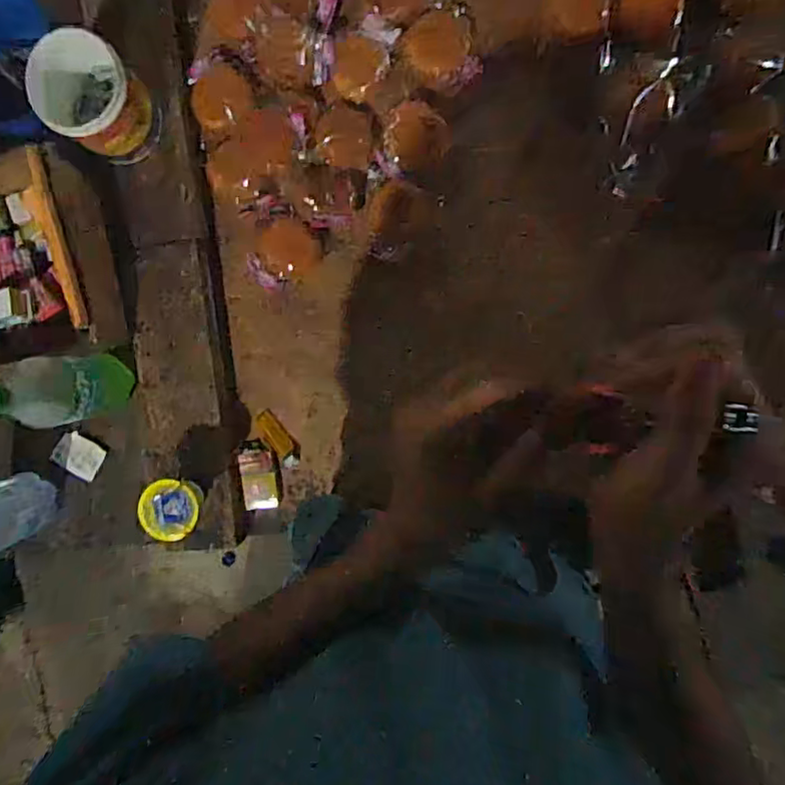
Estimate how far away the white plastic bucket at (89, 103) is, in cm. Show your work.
Edge pixels: (26, 60), (155, 126)
Physical size ~ 17.2 cm
Size in pixels = sqrt((155 - 26)**2 + (126 - 60)**2) = 145 px
Focal length ~ 600 px
Depth = focal length * physical size / size in pixels = 600 * 17.2 / 145 = 71.2 cm
